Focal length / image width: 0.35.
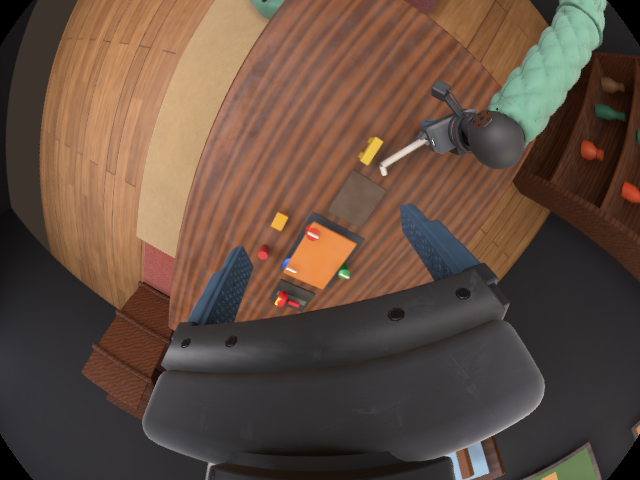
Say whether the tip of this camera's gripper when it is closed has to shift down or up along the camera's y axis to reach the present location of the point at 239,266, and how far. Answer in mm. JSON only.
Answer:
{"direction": "down", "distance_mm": 19}

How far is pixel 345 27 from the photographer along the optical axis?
13.21 inches

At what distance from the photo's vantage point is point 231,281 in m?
0.126

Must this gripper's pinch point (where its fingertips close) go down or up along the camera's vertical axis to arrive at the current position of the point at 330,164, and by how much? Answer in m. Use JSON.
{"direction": "up", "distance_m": 0.172}

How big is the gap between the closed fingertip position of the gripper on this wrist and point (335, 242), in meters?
0.411

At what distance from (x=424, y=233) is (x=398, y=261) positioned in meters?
0.560

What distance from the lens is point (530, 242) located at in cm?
155.3

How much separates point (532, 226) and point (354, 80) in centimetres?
223.3

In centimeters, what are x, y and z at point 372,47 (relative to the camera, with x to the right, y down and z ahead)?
(11.5, -42.3, 35.9)

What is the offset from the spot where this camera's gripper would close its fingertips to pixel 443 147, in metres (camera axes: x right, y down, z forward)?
(0.206, -0.154, 0.165)

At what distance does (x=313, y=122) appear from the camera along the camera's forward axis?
45.0 centimetres

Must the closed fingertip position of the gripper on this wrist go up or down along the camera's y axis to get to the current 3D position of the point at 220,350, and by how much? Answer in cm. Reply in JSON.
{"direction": "down", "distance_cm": 3.6}

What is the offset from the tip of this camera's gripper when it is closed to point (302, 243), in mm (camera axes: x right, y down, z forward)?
(-45, 10, 410)

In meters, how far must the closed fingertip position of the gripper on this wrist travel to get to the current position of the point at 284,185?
0.399

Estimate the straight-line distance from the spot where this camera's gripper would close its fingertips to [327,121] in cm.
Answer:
39.4

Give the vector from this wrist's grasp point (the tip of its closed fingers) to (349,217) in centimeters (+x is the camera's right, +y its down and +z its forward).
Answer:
(7.2, -5.5, 40.3)

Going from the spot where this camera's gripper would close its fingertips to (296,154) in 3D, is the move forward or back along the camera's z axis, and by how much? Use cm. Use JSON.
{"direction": "forward", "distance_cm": 33.3}

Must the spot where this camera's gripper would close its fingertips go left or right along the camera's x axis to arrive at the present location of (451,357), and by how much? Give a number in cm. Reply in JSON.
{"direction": "right", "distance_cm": 2.8}

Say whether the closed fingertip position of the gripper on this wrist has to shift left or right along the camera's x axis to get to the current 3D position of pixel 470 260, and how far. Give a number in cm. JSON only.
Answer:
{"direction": "right", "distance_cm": 6.1}

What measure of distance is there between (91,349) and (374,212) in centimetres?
309.3
